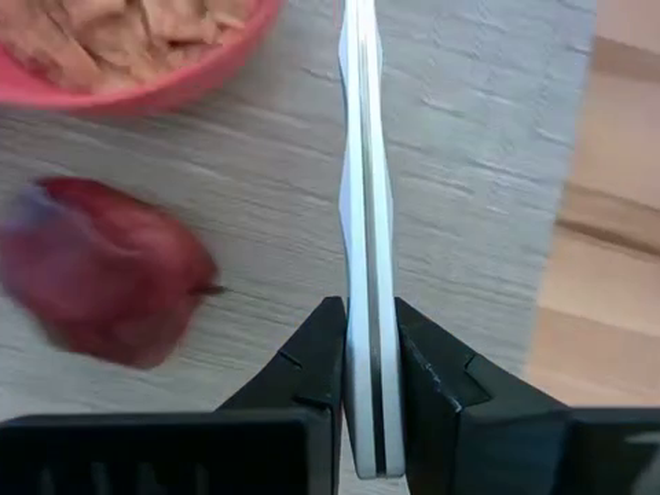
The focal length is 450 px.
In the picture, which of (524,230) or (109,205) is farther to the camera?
(524,230)

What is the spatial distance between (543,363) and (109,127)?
0.735 ft

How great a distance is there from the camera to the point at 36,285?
0.467ft

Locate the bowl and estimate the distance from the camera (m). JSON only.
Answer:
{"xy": [113, 55], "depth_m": 0.171}

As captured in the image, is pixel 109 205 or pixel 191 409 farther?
pixel 191 409

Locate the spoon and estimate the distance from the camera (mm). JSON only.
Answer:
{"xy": [358, 206], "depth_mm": 90}

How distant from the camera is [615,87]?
0.209 meters

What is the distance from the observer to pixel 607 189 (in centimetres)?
20.8

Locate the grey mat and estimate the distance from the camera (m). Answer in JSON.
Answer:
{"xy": [484, 165], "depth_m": 0.206}

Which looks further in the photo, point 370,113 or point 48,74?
point 48,74

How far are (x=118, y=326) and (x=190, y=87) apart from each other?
83 mm

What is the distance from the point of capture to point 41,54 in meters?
0.172

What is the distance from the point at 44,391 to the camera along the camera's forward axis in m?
0.195

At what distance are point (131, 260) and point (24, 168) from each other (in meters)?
0.094

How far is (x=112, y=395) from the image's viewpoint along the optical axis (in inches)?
7.71

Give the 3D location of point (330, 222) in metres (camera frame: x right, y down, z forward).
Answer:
(0.000, -0.011, 0.201)

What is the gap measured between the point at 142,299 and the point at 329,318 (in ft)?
0.266

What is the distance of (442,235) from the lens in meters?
0.204

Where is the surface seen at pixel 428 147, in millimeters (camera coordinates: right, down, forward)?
(45, -46, 205)

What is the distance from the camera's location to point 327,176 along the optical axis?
0.202 metres
